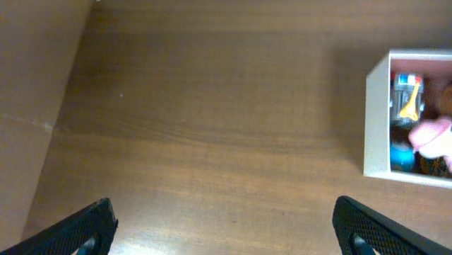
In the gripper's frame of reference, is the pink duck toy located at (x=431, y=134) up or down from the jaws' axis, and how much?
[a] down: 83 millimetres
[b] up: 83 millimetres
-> [a] down: 83 millimetres
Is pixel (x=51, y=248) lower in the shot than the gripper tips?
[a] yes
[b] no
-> [a] yes
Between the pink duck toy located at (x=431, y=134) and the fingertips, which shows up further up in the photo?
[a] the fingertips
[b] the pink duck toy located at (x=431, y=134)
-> [b] the pink duck toy located at (x=431, y=134)
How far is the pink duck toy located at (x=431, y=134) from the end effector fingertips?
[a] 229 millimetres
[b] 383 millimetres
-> [b] 383 millimetres
